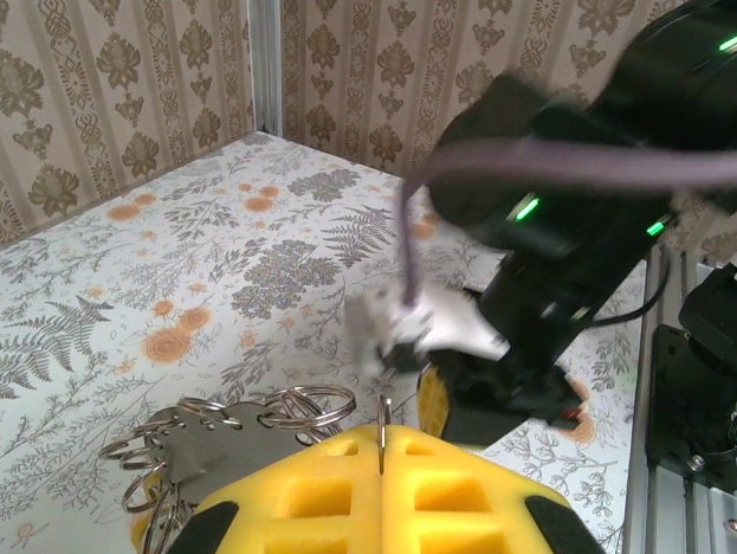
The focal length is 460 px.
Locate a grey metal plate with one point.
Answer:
(232, 430)

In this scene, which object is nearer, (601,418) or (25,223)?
(601,418)

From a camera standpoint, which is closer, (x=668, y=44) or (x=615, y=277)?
(x=668, y=44)

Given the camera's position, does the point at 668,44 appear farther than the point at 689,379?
No

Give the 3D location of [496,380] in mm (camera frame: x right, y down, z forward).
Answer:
(67, 55, 242)

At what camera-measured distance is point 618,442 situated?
16.53 inches

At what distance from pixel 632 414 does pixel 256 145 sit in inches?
28.11

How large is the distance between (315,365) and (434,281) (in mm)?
200

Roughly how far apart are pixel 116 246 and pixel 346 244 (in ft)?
0.944

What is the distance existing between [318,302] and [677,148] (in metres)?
0.398

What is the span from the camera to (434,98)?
2.485 ft

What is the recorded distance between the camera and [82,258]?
0.548m

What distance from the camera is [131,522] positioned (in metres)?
0.329

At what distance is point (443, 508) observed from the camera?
7.3cm

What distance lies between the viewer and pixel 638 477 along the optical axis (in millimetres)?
394

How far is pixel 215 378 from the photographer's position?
0.433 metres

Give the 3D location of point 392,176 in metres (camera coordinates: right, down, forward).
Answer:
(0.040, -0.171, 0.788)

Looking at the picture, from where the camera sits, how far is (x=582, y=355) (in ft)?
1.648
